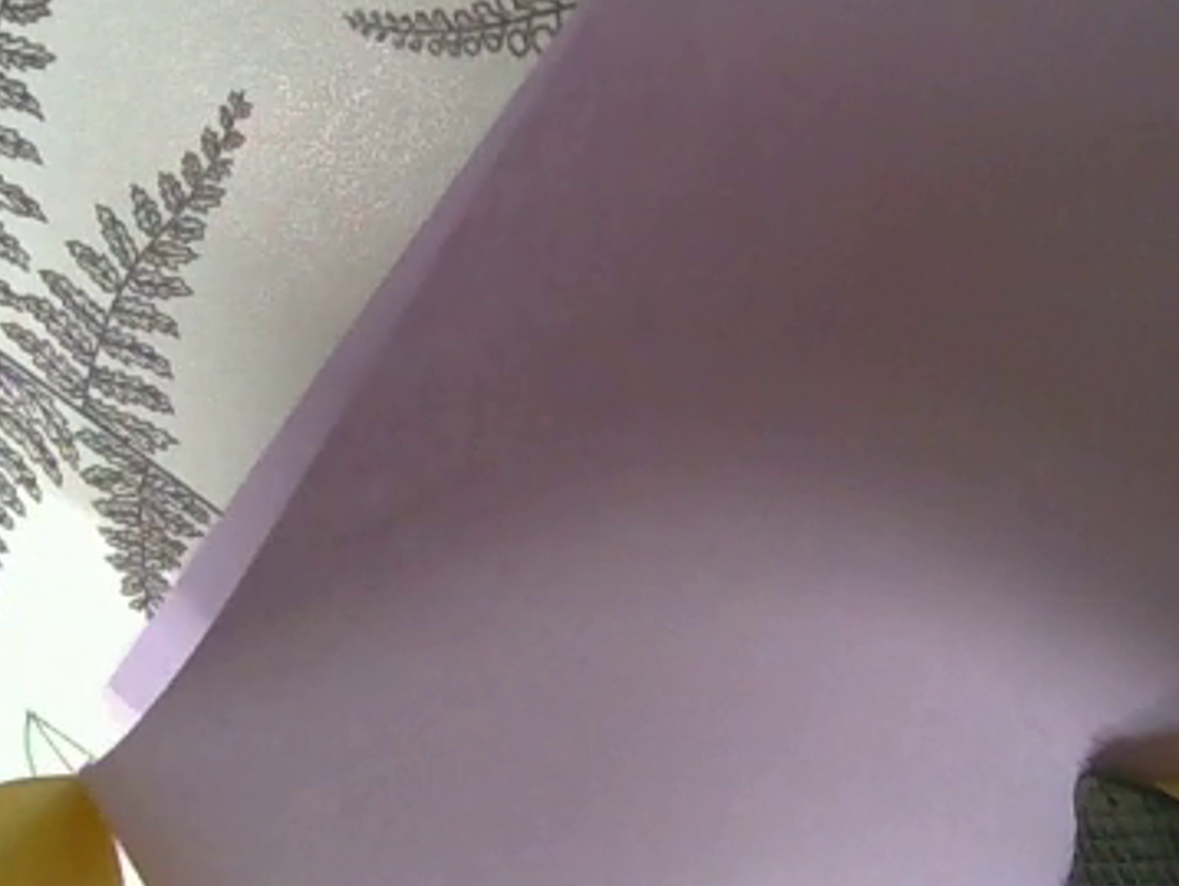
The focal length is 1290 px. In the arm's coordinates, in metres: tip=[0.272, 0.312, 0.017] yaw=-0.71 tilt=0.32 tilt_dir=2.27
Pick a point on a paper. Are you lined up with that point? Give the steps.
Paper: pixel (966, 307)
Going straight down, the gripper lands at: (646, 787)
Offset right in the picture ≈ 0.019 m
Offset up in the picture ≈ 0.040 m
Picture right, in the arm's axes = (cos(yaw), sin(yaw)) = (cos(-0.71), sin(-0.71)) = (0.758, -0.652)
Picture up, in the arm's axes = (-sin(yaw), cos(yaw)) = (0.652, 0.758)
Move = offset right * picture right + offset up * picture up = 0.019 * (0.758, -0.652) + 0.040 * (0.652, 0.758) = (0.040, 0.018) m
Target = tip + move = (0.272, 0.312) + (0.040, 0.018) = (0.312, 0.330) m
Length of the move = sqrt(0.040^2 + 0.018^2) = 0.044 m
Lined up (within 0.02 m)? 0.044 >= 0.02, so no
